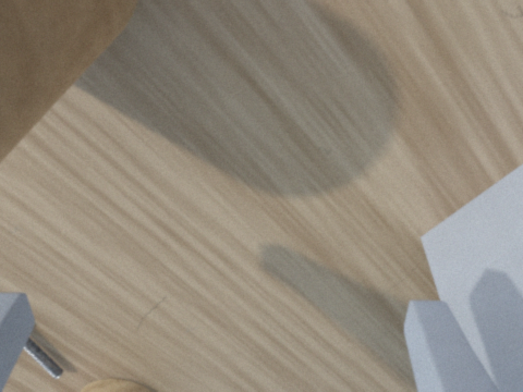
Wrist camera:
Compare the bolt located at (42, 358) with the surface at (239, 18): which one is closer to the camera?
The surface at (239, 18).
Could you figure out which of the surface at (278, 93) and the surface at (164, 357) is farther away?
The surface at (164, 357).
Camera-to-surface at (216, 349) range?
About 18.9 centimetres.
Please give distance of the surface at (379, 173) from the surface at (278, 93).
About 3.7 centimetres.
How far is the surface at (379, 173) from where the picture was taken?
About 14.4 centimetres.
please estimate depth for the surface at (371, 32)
About 12.2 centimetres.
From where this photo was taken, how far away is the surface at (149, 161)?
About 14.6 centimetres.
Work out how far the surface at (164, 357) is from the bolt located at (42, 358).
About 4.2 centimetres.
